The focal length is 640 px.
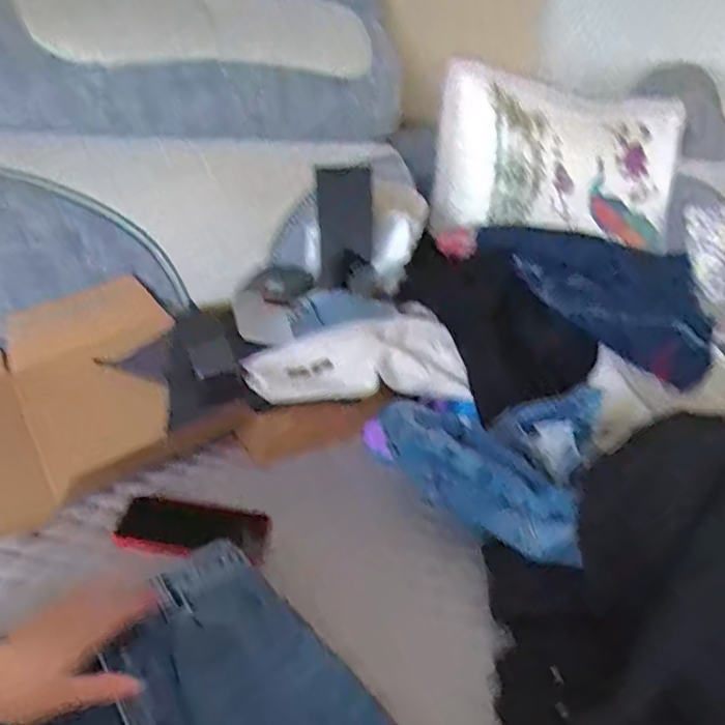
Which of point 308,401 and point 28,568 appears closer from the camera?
point 28,568

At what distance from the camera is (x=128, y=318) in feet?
3.357

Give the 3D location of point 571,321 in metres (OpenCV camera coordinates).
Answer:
(0.310, -0.061, 0.947)

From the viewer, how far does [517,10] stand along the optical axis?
1492 mm

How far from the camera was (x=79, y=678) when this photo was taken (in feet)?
1.599

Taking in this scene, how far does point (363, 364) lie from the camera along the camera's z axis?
32.66 inches

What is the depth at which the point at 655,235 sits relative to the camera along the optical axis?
1826 millimetres

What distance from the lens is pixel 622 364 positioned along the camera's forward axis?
3.098 feet

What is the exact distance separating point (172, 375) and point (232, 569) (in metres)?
0.434

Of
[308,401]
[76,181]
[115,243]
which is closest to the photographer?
[308,401]

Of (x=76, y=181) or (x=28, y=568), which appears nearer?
(x=28, y=568)

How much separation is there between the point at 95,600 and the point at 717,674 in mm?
509

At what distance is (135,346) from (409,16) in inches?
36.15

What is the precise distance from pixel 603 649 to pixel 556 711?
0.194 ft

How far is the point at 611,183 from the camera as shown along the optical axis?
5.404ft

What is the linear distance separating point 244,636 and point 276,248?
2.577 ft

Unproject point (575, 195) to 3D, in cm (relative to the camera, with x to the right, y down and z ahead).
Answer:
(52.8, -41.5, 158.3)

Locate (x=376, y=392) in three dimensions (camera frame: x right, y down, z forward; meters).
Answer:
(0.018, 0.038, 0.831)

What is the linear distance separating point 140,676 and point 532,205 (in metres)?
1.331

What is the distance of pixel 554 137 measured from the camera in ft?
5.046

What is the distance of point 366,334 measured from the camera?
0.873 metres

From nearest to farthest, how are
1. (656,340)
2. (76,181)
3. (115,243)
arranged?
(656,340) → (115,243) → (76,181)

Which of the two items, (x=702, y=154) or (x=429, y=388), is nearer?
(x=429, y=388)
